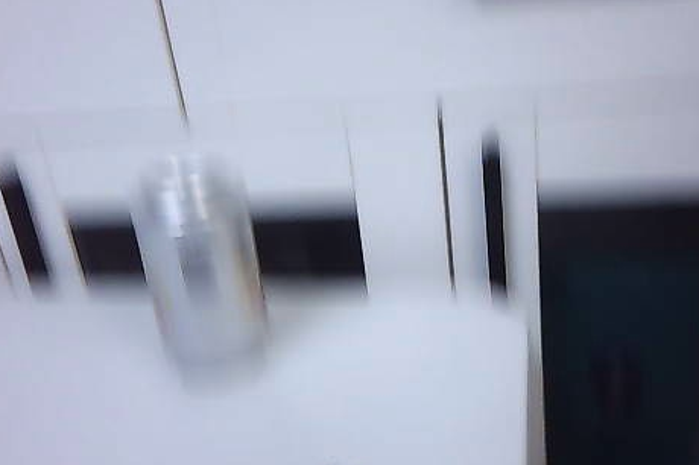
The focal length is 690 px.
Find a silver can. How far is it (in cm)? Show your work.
Position in the image: (201, 266)
Edges: (145, 272), (255, 251)
Span in pixels = √((255 − 145)² + (272 − 251)²) = 112 px
Physical span ≈ 6.4 cm
Distance from the camera = focal length × physical span ÷ span in pixels = 690 × 6.4 ÷ 112 = 39.4 cm
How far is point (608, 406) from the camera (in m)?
0.602
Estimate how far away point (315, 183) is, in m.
0.551
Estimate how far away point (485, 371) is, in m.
0.406
